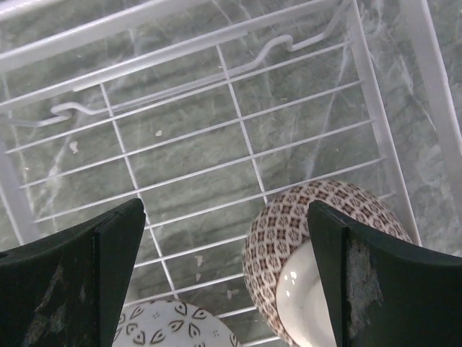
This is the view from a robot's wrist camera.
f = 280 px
* **the brown-patterned bowl @ x=279, y=231 side relative to gripper (left/right):** right
* **lens-to-brown-patterned bowl @ x=279, y=231 distance:** 161 millimeters
